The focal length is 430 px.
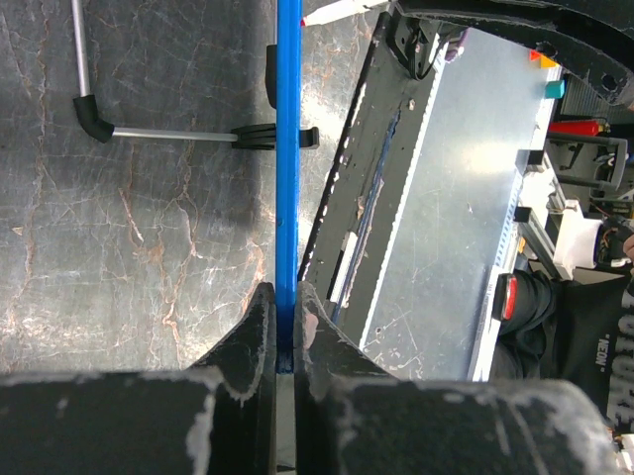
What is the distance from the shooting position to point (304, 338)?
9.4 centimetres

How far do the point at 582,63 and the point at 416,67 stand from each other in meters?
0.268

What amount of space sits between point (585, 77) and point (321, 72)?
20.2 centimetres

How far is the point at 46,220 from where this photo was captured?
0.211 metres

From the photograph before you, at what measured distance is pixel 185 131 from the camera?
26.5 centimetres

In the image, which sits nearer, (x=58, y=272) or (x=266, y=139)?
(x=58, y=272)

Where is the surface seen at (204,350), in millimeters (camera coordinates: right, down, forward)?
(-81, 81, 301)

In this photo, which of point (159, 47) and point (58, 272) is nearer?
point (58, 272)

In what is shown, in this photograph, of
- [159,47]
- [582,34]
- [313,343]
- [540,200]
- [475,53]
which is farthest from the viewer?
[540,200]

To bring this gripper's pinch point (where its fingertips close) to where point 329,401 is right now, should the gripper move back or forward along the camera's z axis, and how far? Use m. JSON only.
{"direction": "back", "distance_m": 0.112}

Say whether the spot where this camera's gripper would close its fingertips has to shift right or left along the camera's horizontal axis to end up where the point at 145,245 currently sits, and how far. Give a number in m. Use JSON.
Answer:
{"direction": "left", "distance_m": 0.094}

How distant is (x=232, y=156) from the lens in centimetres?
29.7

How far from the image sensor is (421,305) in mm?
552

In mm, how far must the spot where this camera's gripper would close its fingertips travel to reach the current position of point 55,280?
146

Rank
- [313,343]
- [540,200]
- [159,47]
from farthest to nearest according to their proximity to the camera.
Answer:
[540,200] > [159,47] > [313,343]

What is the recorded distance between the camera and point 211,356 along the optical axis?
0.085 m

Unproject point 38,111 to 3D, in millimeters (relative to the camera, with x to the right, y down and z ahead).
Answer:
(-138, -62, 202)

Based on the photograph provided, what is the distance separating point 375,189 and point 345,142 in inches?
2.71

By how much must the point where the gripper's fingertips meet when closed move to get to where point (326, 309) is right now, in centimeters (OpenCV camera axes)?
(1.9, 4.8, 25.5)

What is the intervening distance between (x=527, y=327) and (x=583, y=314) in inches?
4.78

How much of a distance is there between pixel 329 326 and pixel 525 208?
78.1 centimetres

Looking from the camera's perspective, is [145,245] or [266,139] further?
[266,139]

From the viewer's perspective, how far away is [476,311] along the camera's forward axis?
2.327ft

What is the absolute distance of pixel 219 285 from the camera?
11.92 inches

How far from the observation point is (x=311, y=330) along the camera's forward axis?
0.324 feet

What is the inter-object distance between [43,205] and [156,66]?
0.102 metres

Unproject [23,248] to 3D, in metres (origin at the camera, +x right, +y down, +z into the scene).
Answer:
(-0.147, 0.006, 0.205)
